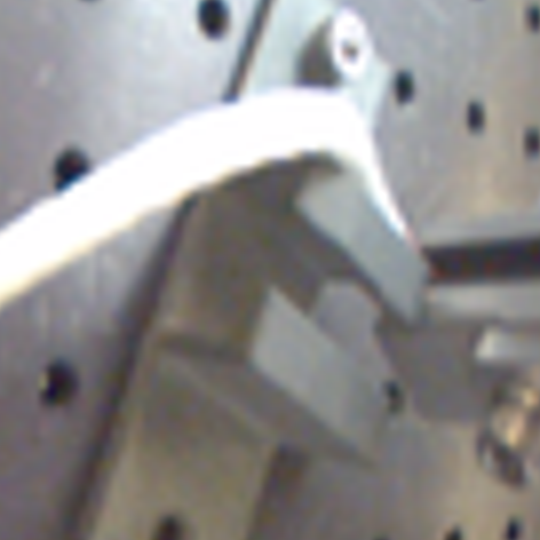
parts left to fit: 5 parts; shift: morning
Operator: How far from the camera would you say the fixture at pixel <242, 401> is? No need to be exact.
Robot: 130 mm
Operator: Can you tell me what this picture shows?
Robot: It's a blurry close-up of a bright white curved strip passing over angled grey metal pieces, with a grey surface dotted with dark holes around them.
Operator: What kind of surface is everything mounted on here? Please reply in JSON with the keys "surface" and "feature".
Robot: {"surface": "grey metal-looking panel", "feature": "dark round holes"}
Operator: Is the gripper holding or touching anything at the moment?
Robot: I can't clearly make out a gripper here, so I can't say that it is holding or touching anything.
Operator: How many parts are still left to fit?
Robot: There are 5 parts left to fit.
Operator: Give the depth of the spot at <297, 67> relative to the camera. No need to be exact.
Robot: 151 mm
